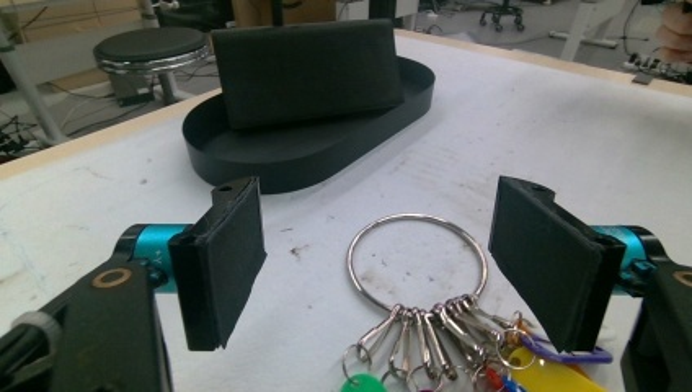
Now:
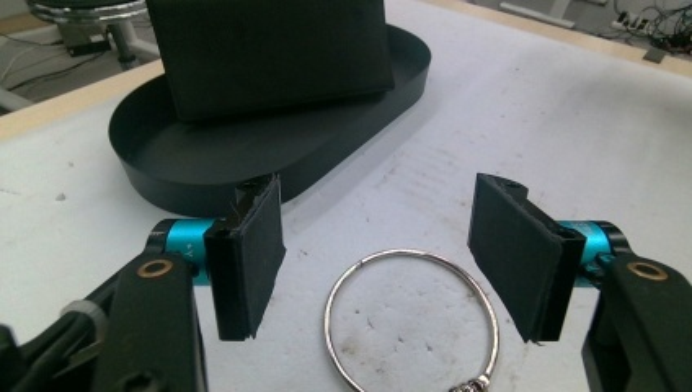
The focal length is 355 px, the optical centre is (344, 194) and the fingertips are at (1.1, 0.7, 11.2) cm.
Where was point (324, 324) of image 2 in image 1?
[347, 261]
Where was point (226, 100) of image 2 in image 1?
[268, 112]
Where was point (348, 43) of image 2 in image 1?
[365, 68]
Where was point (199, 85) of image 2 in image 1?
[248, 101]
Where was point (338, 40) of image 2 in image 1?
[357, 66]
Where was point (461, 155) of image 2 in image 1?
[460, 152]
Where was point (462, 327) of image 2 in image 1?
[458, 266]
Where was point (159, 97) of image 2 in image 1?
[216, 110]
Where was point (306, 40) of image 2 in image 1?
[331, 66]
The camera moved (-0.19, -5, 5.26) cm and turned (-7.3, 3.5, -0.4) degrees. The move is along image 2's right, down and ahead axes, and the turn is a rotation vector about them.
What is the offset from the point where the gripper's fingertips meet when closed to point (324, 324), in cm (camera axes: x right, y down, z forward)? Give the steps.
Match in image 1: (347, 261)
Lens distortion: small
With the camera's turn undone = (347, 261) rotated by (7.3, -3.5, 0.4) degrees = (325, 215)
Parallax in y = 215 − 324 = -109 px
Pixels from centre = 215 − 194 = 21 px
Depth = (focal length × move down − pixels from centre × move ahead) / parallax = (355 × (-5) − 21 × 5.26) / (-109) = (-1775 − 110.46) / (-109) = -1885.46 / (-109) = 17.3 cm
Right of the camera = (x − centre x) × depth / focal length = (324 − 344) × 17.3 / 355 = -1.0 cm
Down from the camera = (y − centre y) × depth / focal length = (324 − 194) × 17.3 / 355 = 6.3 cm
From the fingertips = (right, down, depth) − fingertips = (-1.0, 6.3, 17.3) − (1.1, 0.7, 11.2) = (-2.1, 5.6, 6.1) cm
Between the fingers? no
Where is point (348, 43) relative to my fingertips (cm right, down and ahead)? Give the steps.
Match in image 1: (365, 68)
Lens distortion: small
With the camera's turn undone = (365, 68) rotated by (7.3, -3.5, 0.4) degrees = (345, 15)
Parallax in y = 15 − 43 = -28 px
Pixels from centre = 15 − 194 = -179 px
Depth = (focal length × move down − pixels from centre × move ahead) / parallax = (355 × (-5) − (-179) × 5.26) / (-28) = (-1775 − (-941.54)) / (-28) = -833.46 / (-28) = 29.8 cm
Right of the camera = (x − centre x) × depth / focal length = (348 − 344) × 29.8 / 355 = 0.3 cm
Down from the camera = (y − centre y) × depth / focal length = (43 − 194) × 29.8 / 355 = -12.7 cm
From the fingertips = (right, down, depth) − fingertips = (0.3, -12.7, 29.8) − (1.1, 0.7, 11.2) = (-0.8, -13.4, 18.6) cm
Between the fingers? no
